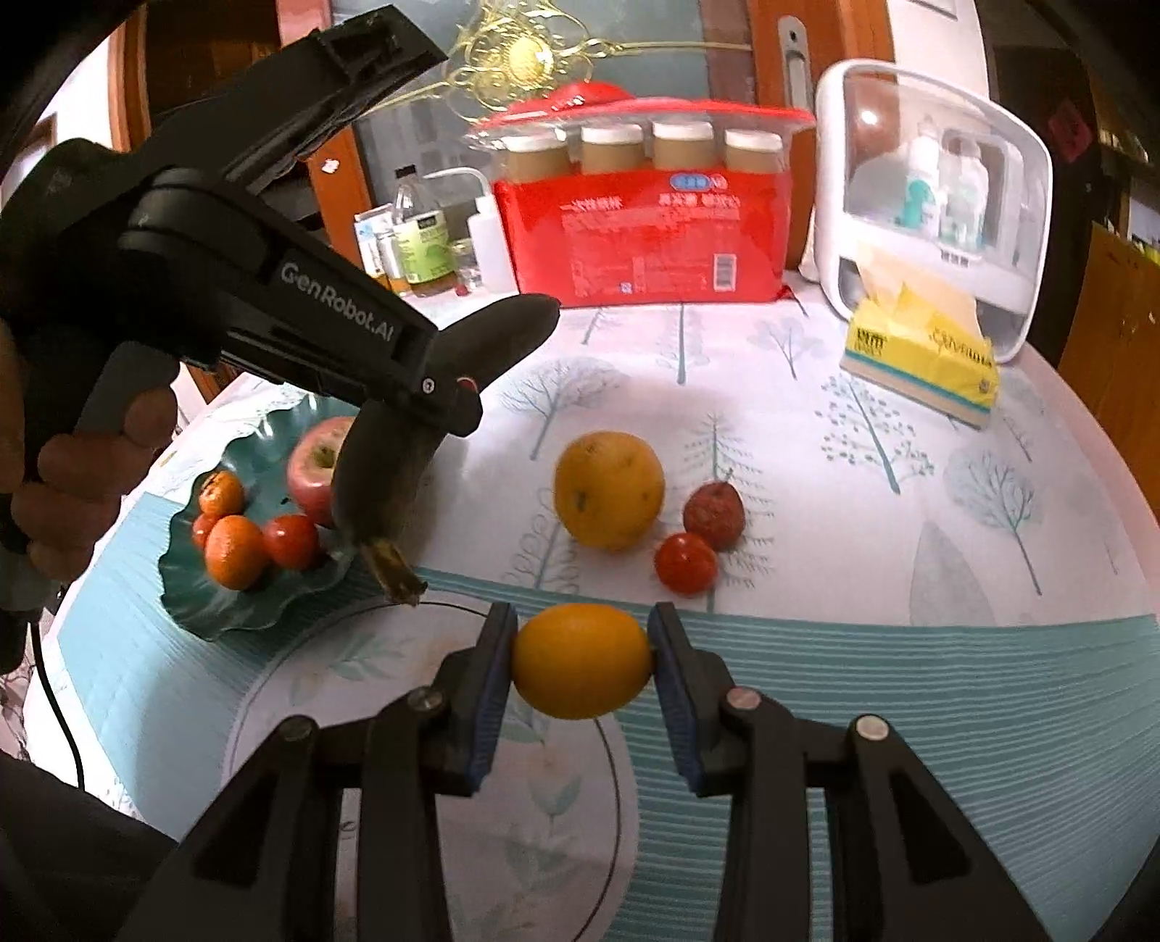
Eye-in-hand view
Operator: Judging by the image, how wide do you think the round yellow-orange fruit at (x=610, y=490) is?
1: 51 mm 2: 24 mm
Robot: 1: 51 mm
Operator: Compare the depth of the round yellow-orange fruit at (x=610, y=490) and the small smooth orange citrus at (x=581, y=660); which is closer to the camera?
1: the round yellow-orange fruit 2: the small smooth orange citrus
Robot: 2: the small smooth orange citrus
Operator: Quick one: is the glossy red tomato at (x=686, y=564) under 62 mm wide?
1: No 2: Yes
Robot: 2: Yes
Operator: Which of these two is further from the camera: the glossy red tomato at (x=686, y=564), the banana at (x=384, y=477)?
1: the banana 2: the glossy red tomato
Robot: 2: the glossy red tomato
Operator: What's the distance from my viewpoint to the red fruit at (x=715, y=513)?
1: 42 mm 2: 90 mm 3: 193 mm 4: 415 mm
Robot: 3: 193 mm
